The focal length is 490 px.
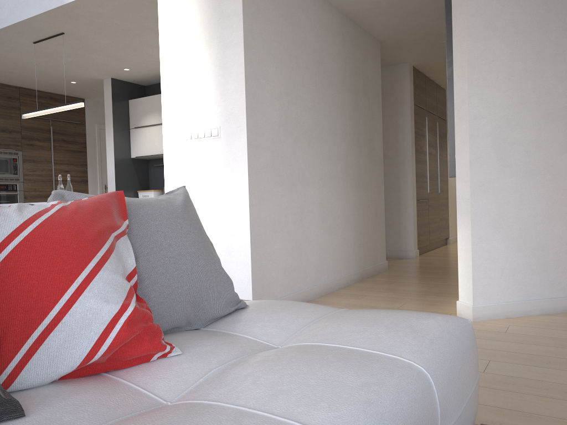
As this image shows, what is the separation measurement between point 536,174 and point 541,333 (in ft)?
3.39

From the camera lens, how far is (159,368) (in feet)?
3.57

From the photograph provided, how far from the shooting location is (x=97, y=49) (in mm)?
5324

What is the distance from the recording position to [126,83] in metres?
6.72

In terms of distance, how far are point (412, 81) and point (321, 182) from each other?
297 cm

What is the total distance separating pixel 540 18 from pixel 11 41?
4798mm

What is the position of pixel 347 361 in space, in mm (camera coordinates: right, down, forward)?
(142, 329, 1087)

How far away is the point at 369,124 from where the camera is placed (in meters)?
5.02

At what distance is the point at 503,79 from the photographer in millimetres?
3106

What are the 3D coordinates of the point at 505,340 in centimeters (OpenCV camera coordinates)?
(120, 69, 265)

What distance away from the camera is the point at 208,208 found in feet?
11.1

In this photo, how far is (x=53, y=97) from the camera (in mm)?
7258

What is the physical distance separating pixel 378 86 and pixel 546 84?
2.27 m

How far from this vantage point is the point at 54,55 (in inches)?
216

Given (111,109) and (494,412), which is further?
(111,109)

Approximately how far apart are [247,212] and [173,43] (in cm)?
135

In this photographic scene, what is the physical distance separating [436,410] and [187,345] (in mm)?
600

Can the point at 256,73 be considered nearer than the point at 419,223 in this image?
Yes

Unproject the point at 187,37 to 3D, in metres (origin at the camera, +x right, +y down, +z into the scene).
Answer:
(-0.67, -1.22, 3.43)

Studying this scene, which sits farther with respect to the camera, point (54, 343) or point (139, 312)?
point (139, 312)

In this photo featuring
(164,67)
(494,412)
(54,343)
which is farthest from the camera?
(164,67)

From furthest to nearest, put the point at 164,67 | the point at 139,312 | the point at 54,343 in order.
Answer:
1. the point at 164,67
2. the point at 139,312
3. the point at 54,343

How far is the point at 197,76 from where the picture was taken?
3.39 m
